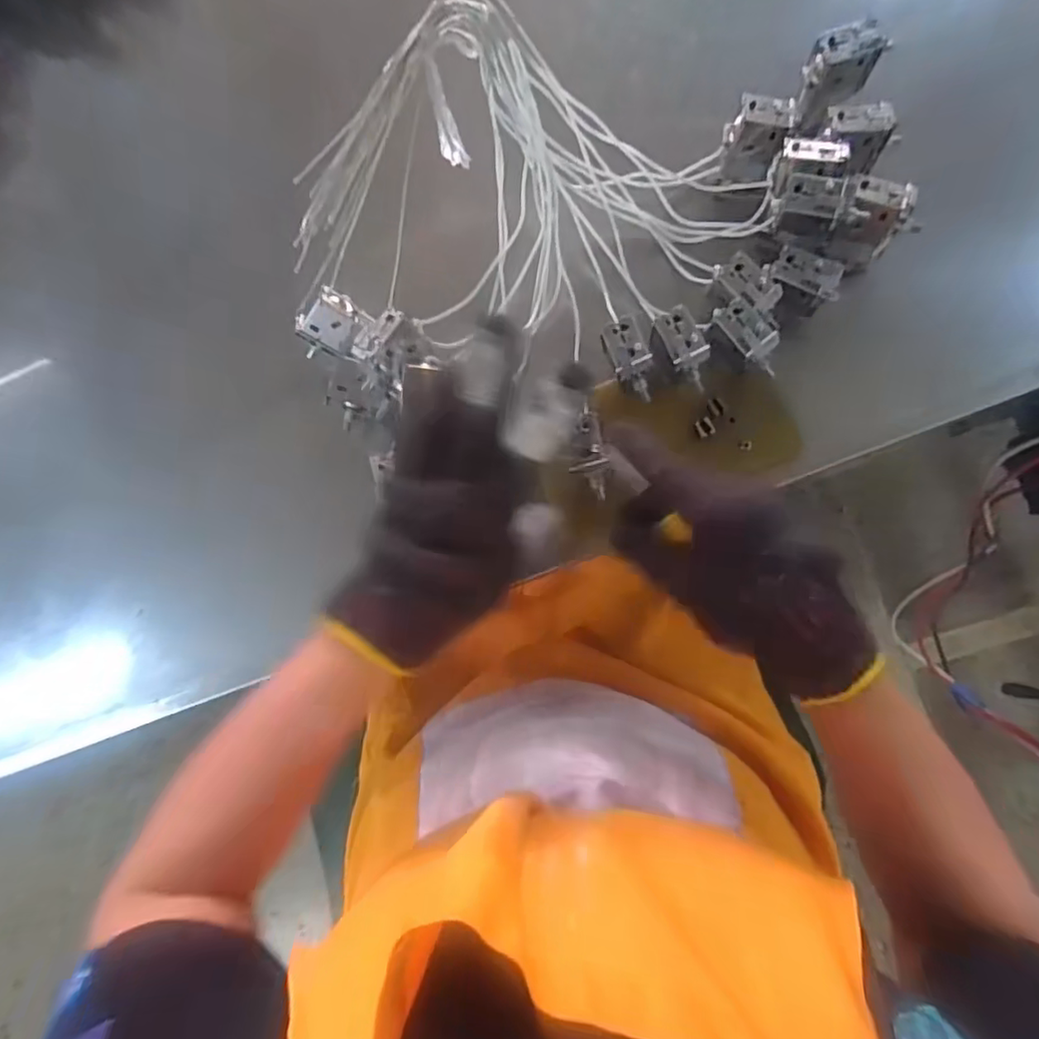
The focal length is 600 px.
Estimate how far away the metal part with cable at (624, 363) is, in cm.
38.8
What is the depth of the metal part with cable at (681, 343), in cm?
38.4
